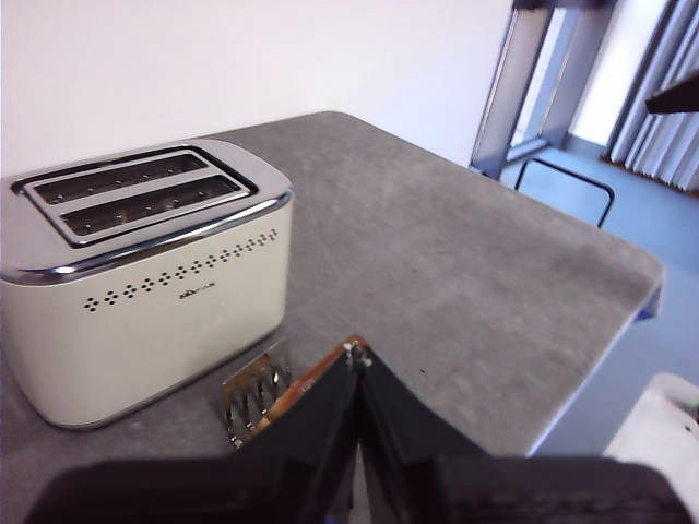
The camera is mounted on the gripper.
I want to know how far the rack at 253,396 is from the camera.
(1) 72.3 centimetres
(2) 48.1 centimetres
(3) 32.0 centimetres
2
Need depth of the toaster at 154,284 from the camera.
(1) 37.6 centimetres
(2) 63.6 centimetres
1
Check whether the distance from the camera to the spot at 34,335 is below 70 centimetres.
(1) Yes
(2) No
1
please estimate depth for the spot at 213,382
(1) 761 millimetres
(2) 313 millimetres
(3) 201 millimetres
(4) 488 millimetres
4
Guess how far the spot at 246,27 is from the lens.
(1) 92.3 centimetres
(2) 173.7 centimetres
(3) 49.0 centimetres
1
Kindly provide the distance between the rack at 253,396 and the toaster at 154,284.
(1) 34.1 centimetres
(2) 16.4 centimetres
2
